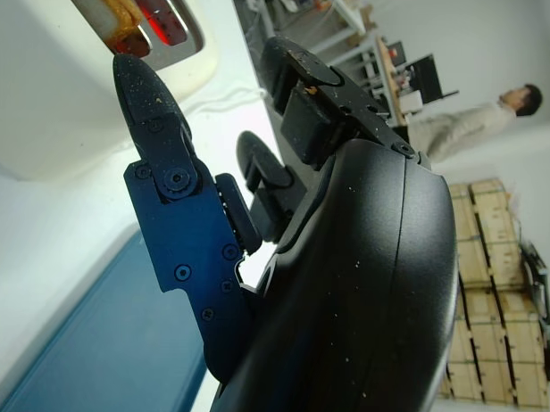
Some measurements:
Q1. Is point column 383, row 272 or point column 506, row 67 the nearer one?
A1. Point column 383, row 272

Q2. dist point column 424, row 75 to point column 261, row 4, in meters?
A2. 1.69 metres

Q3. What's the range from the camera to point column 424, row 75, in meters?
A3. 2.64 metres

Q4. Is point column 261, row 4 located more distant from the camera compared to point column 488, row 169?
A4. No

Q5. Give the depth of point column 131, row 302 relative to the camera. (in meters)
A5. 0.26 metres

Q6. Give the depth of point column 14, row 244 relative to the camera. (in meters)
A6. 0.19 metres

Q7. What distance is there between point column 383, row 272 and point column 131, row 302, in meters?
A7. 0.27 metres

